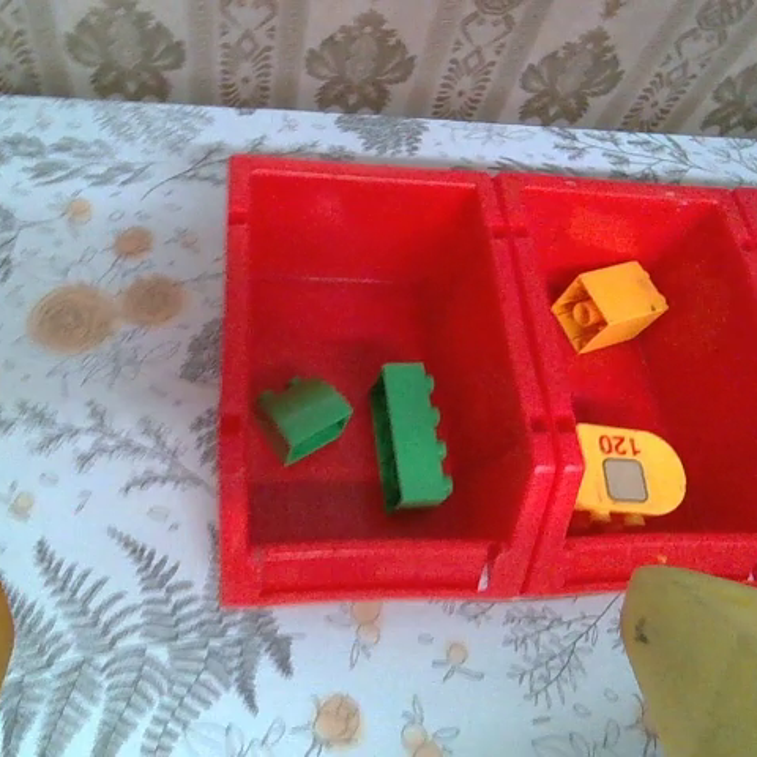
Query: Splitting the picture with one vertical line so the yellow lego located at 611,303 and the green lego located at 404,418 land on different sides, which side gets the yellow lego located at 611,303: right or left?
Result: right
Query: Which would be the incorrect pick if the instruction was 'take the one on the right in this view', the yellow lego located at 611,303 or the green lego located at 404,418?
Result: the green lego
